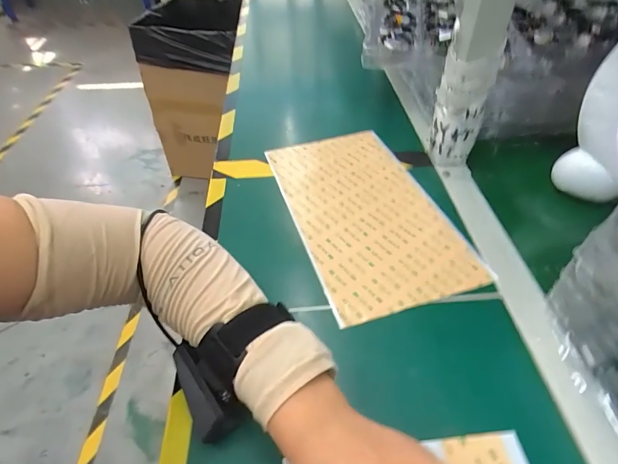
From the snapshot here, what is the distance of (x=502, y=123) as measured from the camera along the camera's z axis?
551mm

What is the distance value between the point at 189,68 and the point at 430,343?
1447 mm

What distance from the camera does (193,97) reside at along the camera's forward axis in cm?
158.4

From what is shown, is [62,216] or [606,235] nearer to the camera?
[62,216]

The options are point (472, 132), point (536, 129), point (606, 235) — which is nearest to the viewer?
point (606, 235)

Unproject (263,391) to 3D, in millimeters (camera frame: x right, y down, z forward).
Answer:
(-28, 97, 235)

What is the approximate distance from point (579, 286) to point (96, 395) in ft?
4.037

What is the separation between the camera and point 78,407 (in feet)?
3.546

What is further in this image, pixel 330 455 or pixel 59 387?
pixel 59 387

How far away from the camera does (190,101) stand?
63.12 inches

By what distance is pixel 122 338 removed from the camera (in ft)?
3.919

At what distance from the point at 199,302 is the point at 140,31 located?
59.44 inches

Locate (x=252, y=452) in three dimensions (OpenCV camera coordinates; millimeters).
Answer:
(-42, 162, 282)

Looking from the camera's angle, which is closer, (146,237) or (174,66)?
(146,237)

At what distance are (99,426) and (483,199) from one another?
109.2cm

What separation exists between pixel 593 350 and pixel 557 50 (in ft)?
1.456

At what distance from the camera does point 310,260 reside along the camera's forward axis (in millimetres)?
409

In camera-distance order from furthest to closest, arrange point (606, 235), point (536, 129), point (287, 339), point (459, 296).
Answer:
point (536, 129) → point (459, 296) → point (606, 235) → point (287, 339)

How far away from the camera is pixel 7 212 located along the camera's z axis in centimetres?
22.3

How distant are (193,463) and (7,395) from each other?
112.0 cm

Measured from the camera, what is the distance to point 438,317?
14.34 inches

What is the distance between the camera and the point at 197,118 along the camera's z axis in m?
1.645

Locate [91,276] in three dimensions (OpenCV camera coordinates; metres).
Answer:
(-0.142, 0.029, 0.252)
